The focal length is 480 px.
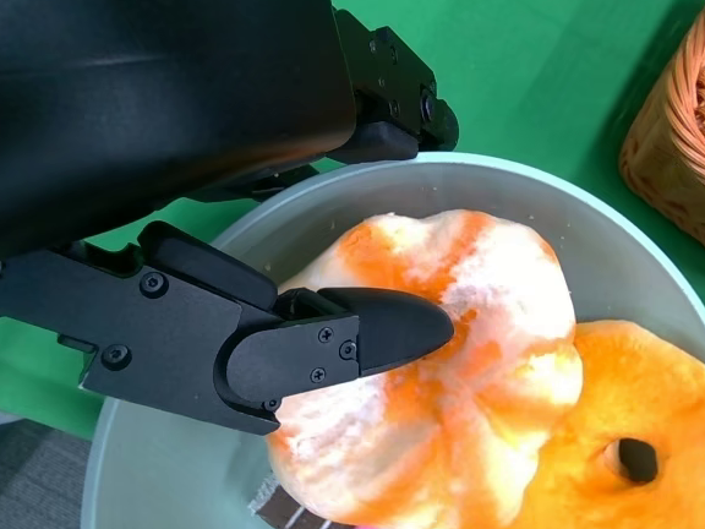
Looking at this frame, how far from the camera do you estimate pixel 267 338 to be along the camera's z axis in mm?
105

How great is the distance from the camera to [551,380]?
0.482 feet

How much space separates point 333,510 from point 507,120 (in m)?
0.208

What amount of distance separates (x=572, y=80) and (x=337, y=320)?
8.93 inches

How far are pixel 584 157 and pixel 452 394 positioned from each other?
178 millimetres

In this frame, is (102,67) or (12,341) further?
(12,341)

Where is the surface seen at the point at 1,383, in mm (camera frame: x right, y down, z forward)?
(-158, 54, 216)

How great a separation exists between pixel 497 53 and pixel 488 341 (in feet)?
0.585

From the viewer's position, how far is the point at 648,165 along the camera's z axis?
228 mm

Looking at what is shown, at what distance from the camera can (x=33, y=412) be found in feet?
0.713

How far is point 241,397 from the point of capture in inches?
4.18

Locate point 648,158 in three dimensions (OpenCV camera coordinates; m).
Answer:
(0.143, -0.051, 0.224)

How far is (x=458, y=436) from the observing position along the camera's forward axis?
14.5cm

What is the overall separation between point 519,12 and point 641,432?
223 mm

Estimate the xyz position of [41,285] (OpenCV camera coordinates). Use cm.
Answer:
(-5.4, 0.4, 8.3)

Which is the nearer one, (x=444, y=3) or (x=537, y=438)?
(x=537, y=438)

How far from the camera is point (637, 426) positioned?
167 millimetres

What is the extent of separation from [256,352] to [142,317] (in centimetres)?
2.5

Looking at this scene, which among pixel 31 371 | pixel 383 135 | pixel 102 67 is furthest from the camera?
pixel 31 371

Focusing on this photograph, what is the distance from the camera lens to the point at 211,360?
0.102 metres

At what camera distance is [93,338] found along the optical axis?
8.9 cm

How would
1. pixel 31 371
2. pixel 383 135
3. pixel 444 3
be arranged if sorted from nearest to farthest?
pixel 383 135
pixel 31 371
pixel 444 3
